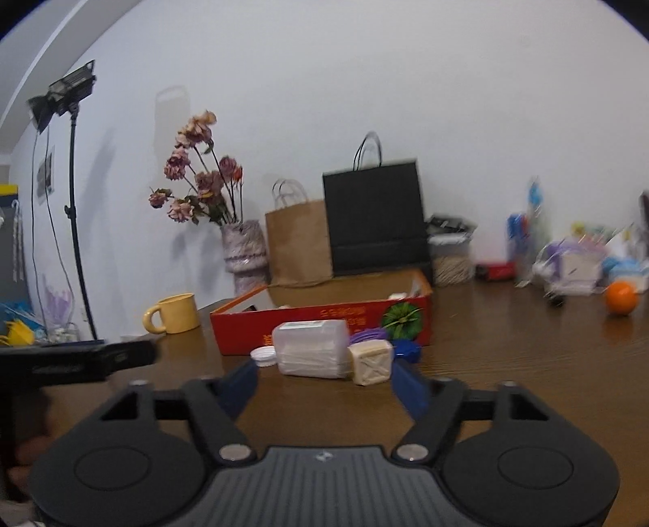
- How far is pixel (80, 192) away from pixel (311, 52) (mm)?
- Approx. 1417 mm.
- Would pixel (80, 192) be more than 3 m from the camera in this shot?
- No.
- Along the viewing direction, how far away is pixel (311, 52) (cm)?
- Approx. 75.7 cm.
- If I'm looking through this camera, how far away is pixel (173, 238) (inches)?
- Approx. 41.7 in.
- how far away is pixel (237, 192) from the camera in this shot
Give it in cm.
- Approx. 92.7 cm.
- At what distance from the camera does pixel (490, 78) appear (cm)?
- Approx. 62.8 cm.
